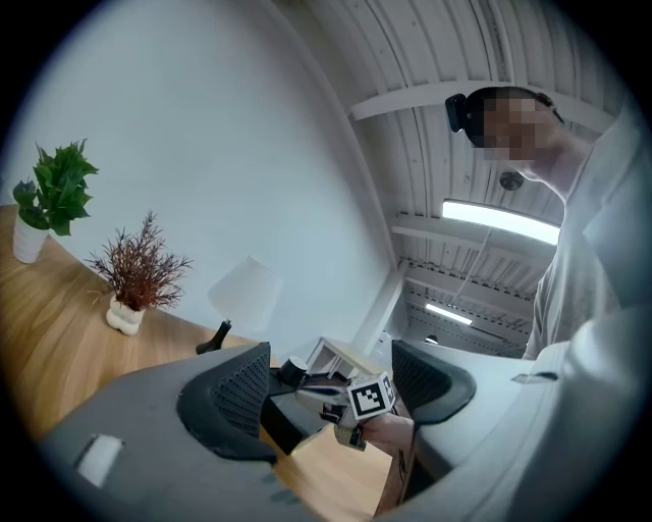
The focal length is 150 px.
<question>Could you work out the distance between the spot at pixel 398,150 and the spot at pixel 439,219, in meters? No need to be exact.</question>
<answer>Best guess: 1.12m.</answer>
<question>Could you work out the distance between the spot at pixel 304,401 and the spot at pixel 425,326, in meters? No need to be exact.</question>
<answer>Best guess: 4.72m.</answer>
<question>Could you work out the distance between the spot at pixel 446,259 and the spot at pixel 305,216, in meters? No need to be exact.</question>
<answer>Best guess: 2.61m.</answer>
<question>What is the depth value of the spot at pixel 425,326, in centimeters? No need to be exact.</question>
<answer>372cm, roughly.</answer>
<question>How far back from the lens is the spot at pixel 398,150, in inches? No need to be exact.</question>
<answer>60in or so.</answer>
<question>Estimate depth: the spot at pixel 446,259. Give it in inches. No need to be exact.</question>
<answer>The camera is 93in from the spot at pixel 446,259.</answer>
